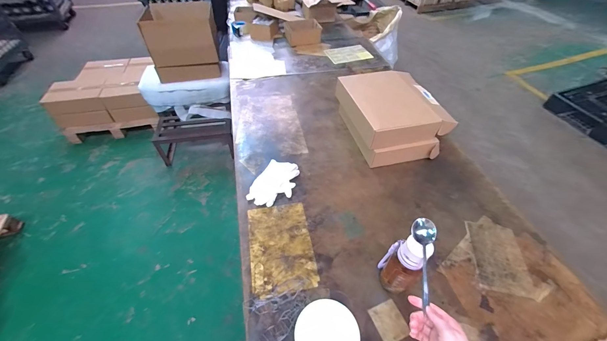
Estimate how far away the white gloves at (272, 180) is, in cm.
91.3
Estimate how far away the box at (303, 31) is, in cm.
164.3
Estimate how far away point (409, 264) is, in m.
0.586
